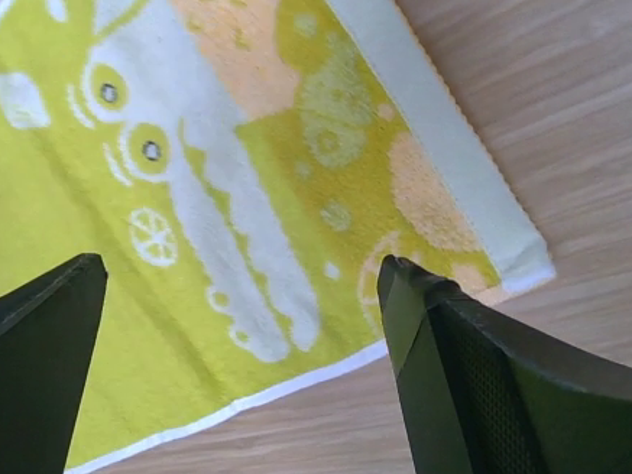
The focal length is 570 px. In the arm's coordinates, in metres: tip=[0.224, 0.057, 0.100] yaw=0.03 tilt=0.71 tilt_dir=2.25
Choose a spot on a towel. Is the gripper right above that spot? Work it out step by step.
Towel: pixel (184, 106)
Spot straight below the gripper: (347, 175)
Error right in the picture ~ -0.075 m
Error up in the picture ~ 0.021 m
Picture right, in the arm's axes = (cos(yaw), sin(yaw)) = (cos(0.03), sin(0.03)) = (1.000, 0.030)
Picture up, in the arm's axes = (-sin(yaw), cos(yaw)) = (-0.030, 1.000)
Move = error right * picture right + error up * picture up = -0.075 * (1.000, 0.030) + 0.021 * (-0.030, 1.000) = (-0.076, 0.019) m
New position = tip + move = (0.224, 0.057) + (-0.076, 0.019) = (0.148, 0.076) m
Distance to move = sqrt((-0.076)**2 + 0.019**2) = 0.078 m
Lined up (within 0.02 m)? 0.078 >= 0.02, so no
